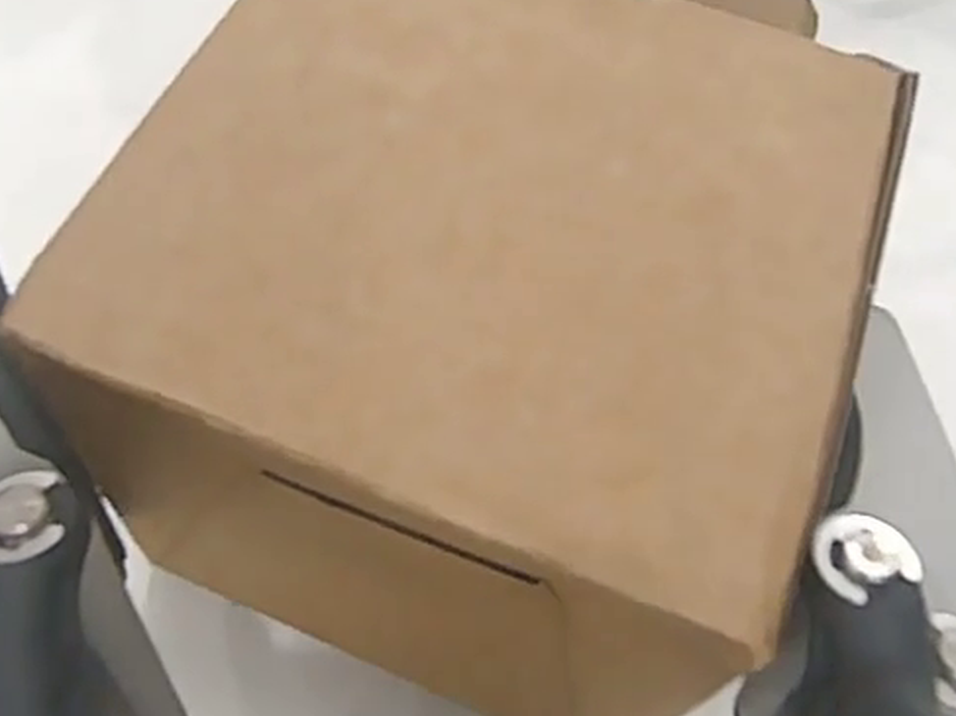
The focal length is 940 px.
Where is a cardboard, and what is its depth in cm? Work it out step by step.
Position in the image: (450, 330)
Edges: (137, 131), (836, 439)
Size in the image = sqrt((836 - 137)^2 + (439 - 131)^2) = 764 px
Actual size: about 8.2 cm
Distance from the camera = focal length * actual size / size in the image = 940 * 8.2 / 764 = 10.1 cm
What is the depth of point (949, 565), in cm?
9.0
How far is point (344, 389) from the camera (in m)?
0.09
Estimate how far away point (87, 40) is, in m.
0.21
